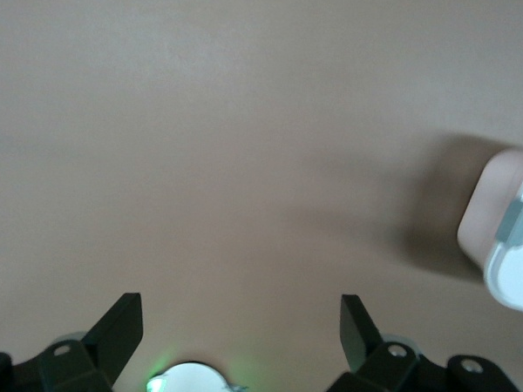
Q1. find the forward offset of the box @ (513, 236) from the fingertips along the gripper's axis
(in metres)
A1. 0.283 m.

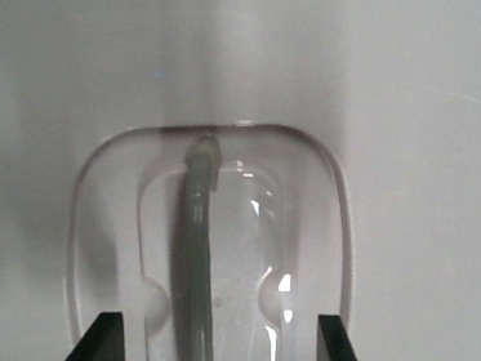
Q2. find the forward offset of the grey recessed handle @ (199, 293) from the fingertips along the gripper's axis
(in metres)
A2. 0.028 m.

